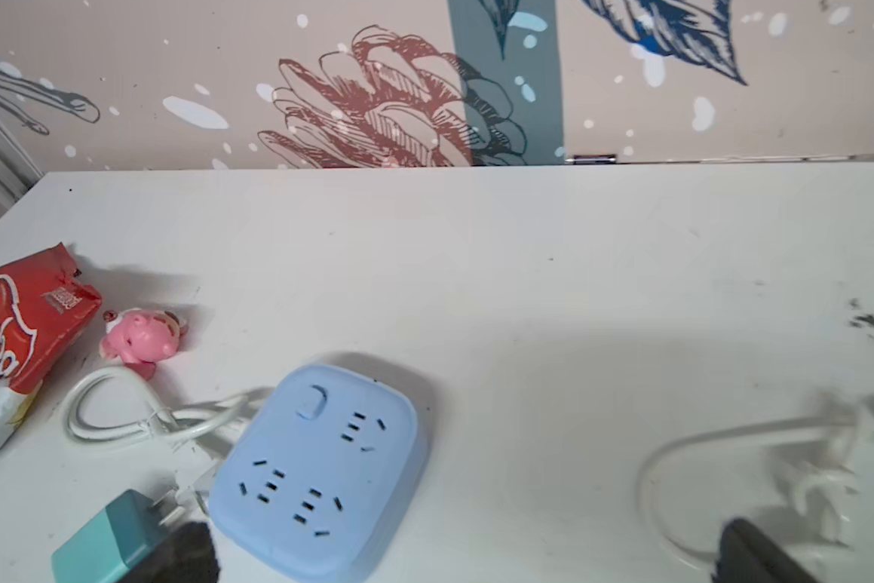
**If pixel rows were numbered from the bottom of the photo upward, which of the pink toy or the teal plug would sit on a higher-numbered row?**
the pink toy

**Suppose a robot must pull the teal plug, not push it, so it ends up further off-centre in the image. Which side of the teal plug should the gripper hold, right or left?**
left

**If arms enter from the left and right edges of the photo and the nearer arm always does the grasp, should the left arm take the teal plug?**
yes

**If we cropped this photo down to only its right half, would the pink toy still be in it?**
no

